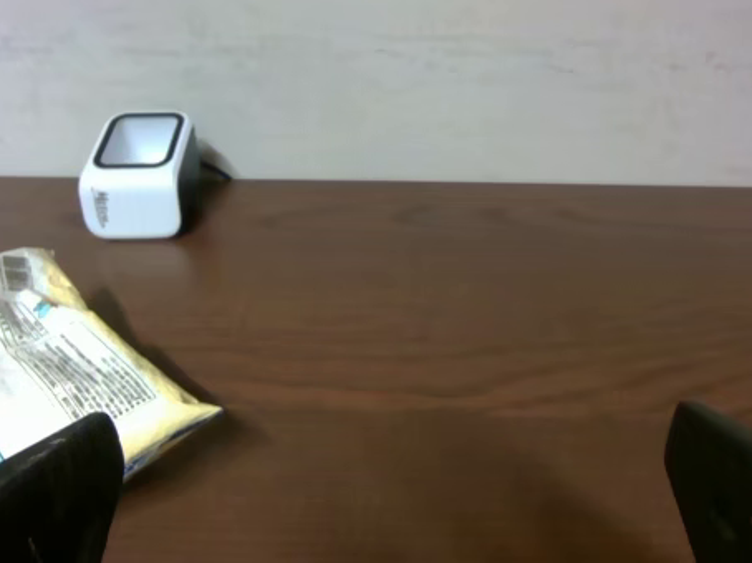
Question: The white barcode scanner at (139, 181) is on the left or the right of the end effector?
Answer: left

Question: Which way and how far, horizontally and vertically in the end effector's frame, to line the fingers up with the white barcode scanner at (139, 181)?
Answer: 21.5 cm to the left / 5.8 cm down

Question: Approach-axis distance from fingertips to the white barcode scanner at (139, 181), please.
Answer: 38.1 cm

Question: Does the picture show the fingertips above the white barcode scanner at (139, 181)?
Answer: no

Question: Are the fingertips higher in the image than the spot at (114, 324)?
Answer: no

